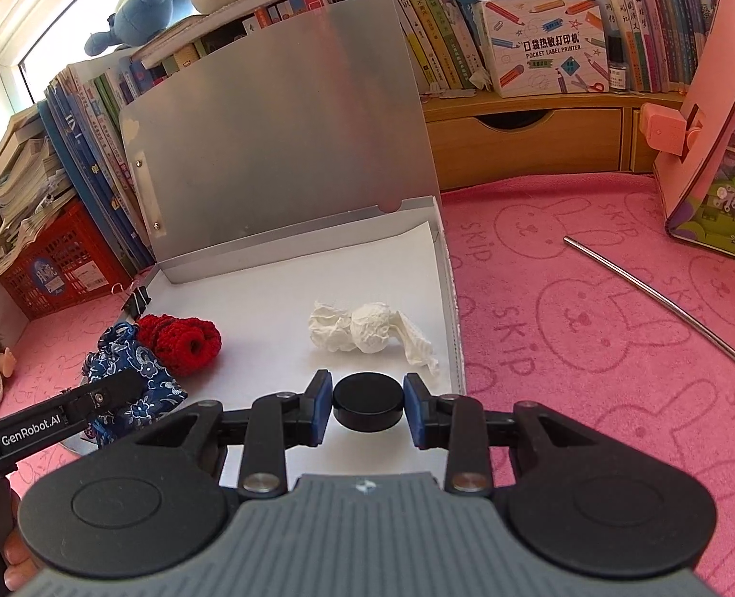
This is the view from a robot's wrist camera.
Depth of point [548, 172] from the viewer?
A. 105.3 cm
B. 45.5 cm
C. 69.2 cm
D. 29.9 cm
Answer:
D
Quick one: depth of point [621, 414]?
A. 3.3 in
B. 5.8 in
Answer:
B
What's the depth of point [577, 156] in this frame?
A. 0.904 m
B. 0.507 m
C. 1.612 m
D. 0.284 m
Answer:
D
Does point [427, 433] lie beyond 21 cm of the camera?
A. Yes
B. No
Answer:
B
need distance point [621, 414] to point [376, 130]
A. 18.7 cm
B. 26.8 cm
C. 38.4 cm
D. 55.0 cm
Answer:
B
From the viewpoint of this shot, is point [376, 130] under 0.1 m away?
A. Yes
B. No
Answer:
B
